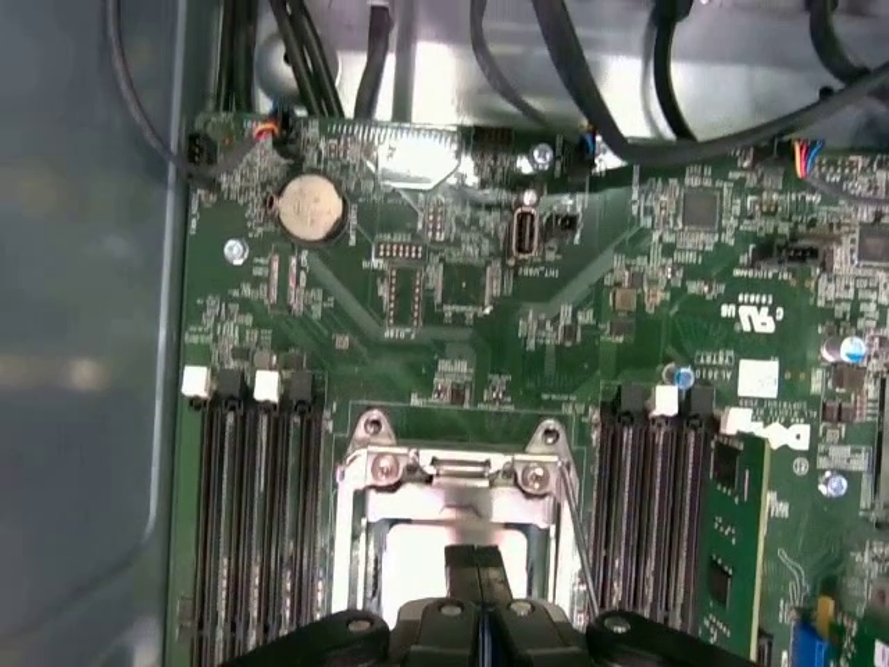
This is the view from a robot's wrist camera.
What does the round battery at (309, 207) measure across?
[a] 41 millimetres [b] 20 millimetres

[b] 20 millimetres

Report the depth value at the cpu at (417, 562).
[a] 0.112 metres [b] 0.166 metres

[b] 0.166 metres

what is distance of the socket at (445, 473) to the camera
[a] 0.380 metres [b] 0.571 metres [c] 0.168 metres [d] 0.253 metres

[c] 0.168 metres

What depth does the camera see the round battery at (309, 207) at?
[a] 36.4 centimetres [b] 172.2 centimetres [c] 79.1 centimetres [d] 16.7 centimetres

[d] 16.7 centimetres

